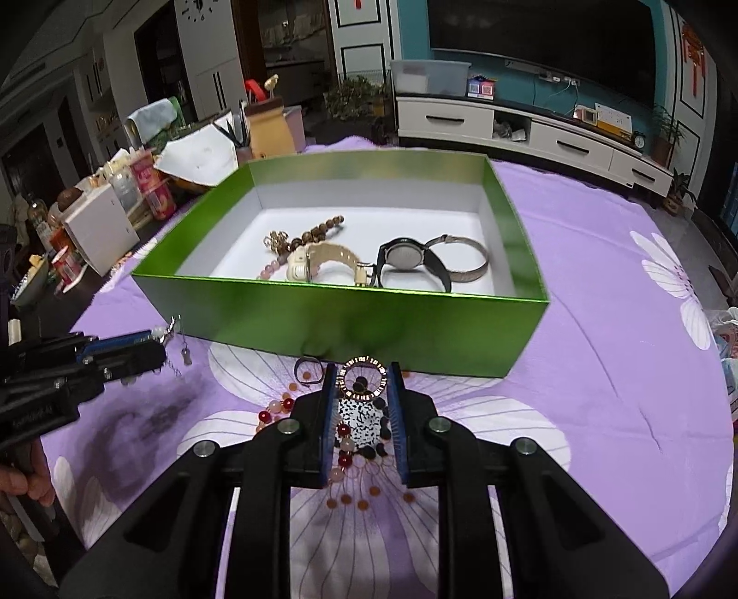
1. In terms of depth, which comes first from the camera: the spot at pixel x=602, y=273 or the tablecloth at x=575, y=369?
the tablecloth at x=575, y=369
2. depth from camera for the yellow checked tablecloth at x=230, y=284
I can't find the yellow checked tablecloth in this picture.
